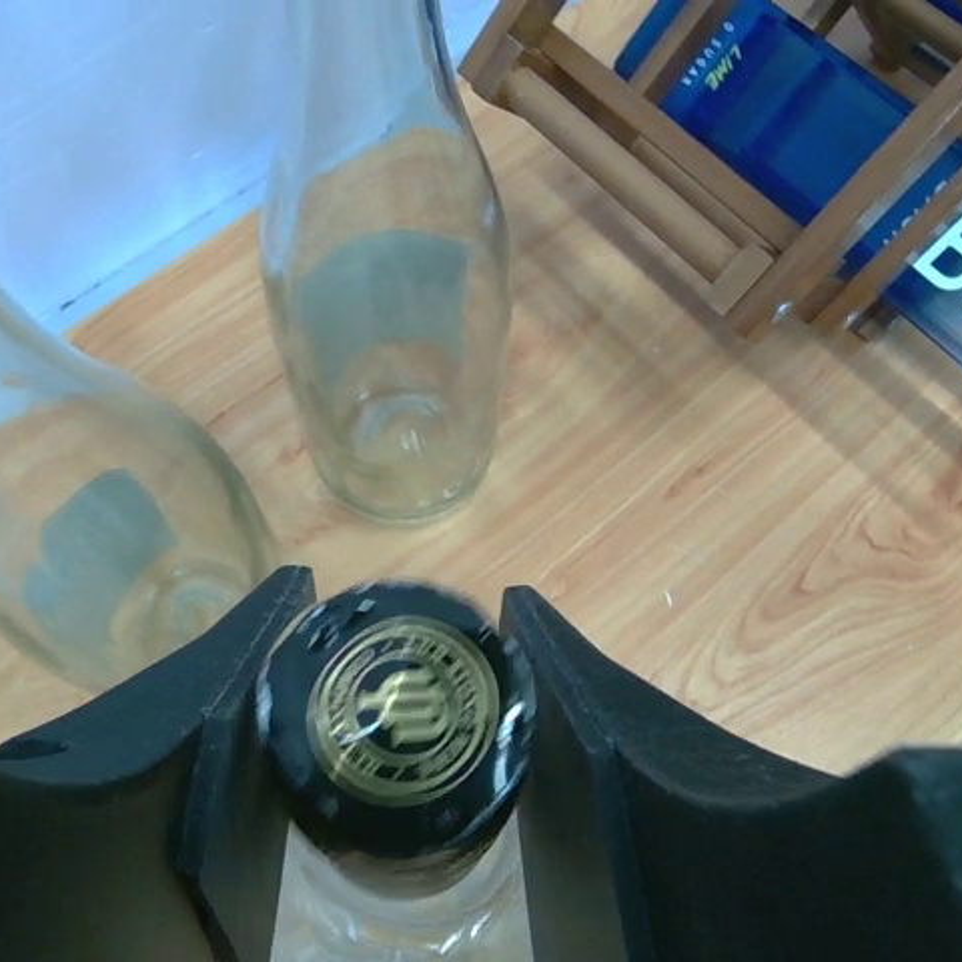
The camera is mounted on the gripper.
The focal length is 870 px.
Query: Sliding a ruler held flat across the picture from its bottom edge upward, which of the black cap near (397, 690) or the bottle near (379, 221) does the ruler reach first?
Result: the black cap
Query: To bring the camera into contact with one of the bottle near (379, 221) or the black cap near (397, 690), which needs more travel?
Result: the bottle
